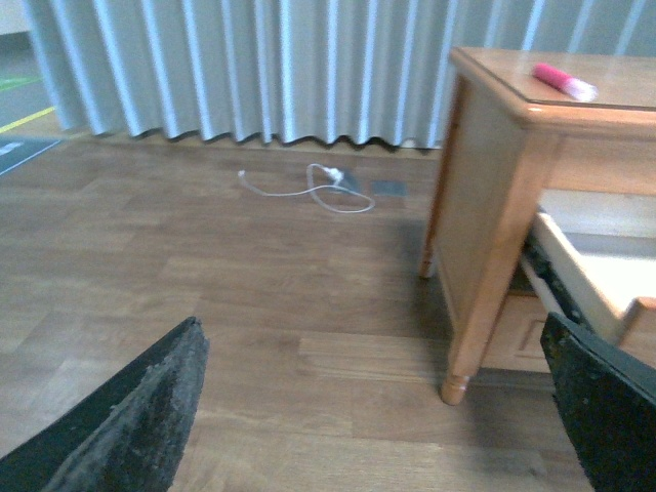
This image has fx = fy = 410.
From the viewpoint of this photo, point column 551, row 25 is 52.0 inches away.
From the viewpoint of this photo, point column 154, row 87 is 61.1 inches away.
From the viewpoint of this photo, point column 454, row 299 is 27.4 inches away.
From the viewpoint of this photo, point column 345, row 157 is 65.0 inches away.
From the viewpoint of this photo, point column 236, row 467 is 23.8 inches away.
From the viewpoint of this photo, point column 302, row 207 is 50.6 inches away.
